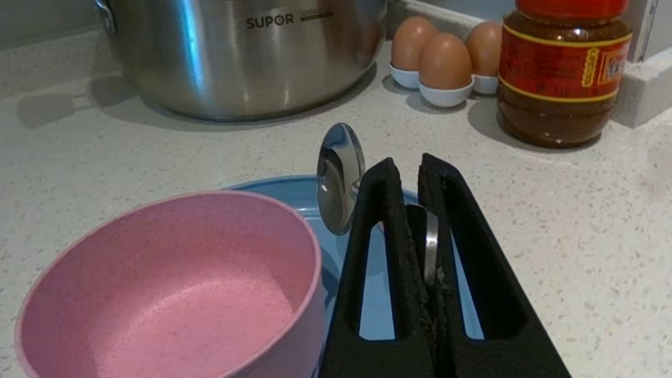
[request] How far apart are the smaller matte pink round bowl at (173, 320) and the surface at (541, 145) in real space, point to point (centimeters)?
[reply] 28.3 centimetres
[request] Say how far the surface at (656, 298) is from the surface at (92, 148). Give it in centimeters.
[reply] 41.3 centimetres
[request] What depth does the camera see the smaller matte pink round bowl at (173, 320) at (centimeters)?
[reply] 26.3 centimetres
